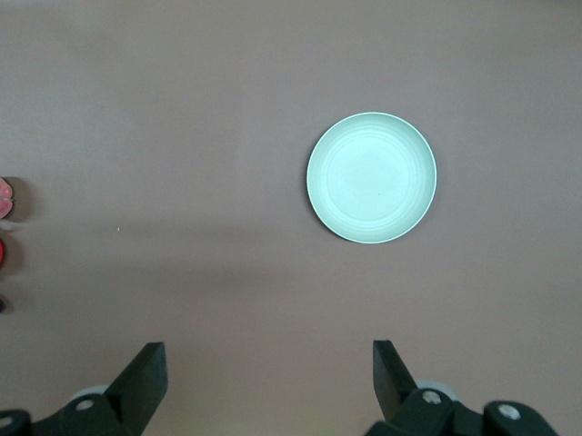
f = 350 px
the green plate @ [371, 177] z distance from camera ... 61.5 cm.
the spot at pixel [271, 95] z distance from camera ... 60.2 cm.
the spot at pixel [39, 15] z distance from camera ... 58.4 cm.
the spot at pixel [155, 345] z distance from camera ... 14.3 cm.
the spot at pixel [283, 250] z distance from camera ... 63.2 cm.
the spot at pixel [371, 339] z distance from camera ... 65.1 cm.
